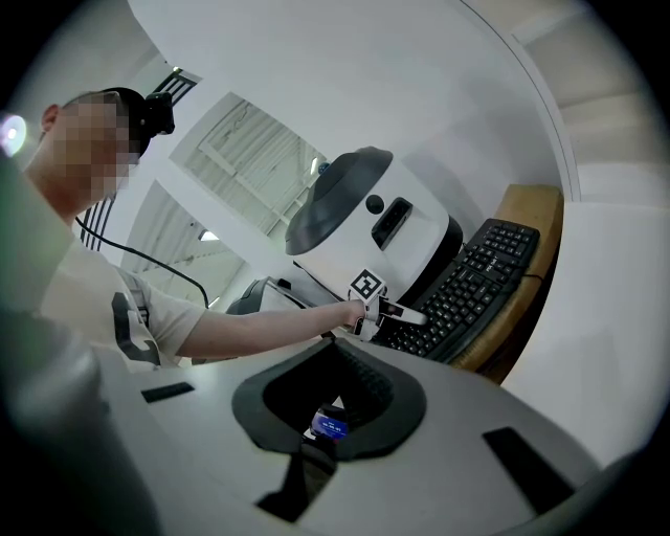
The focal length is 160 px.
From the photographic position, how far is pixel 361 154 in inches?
16.08

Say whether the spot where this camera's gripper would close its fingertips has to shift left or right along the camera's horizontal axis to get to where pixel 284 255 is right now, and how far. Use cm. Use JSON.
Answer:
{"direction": "left", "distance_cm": 35.9}

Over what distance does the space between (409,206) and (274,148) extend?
296.1cm

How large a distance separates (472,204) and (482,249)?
1.362ft

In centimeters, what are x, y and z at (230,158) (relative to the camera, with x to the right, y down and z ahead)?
(-144.9, -145.7, 170.9)

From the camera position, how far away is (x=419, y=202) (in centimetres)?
43.9

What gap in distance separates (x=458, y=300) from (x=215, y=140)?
243.6cm

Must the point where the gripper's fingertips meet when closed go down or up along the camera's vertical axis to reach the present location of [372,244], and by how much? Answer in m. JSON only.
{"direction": "up", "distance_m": 0.107}

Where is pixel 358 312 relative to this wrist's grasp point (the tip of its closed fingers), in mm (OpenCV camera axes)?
(59, 59, 253)

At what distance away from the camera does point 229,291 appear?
12.783 ft

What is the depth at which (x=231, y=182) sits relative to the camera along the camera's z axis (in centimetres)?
210.4

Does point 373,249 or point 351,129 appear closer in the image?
point 373,249

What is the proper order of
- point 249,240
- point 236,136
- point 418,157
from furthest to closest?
1. point 236,136
2. point 249,240
3. point 418,157

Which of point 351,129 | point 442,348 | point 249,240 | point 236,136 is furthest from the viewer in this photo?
point 236,136

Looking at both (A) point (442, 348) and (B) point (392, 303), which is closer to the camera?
(A) point (442, 348)

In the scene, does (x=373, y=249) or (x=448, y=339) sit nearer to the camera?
(x=448, y=339)

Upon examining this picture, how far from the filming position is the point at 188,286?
2.75 metres

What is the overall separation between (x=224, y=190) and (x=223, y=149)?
74.3cm

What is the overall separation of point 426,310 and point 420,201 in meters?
0.33

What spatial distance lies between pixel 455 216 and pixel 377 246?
564mm

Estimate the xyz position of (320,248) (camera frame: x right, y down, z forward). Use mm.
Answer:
(-42, -43, 431)

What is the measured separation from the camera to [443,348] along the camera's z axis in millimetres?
239

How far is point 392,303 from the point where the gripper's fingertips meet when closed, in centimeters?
25.8

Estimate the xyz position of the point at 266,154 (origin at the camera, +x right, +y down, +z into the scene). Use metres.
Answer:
(-1.194, -1.884, 2.274)

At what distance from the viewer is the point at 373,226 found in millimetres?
410

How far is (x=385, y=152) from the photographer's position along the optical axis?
434mm

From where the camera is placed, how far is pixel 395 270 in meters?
0.44
